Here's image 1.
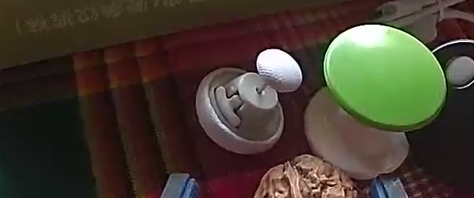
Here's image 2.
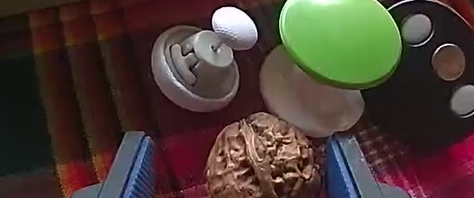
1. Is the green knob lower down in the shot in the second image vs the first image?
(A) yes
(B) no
(B) no
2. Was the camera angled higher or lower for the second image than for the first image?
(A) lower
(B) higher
(A) lower
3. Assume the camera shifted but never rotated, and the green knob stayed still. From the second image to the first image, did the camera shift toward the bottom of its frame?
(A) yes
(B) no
(B) no
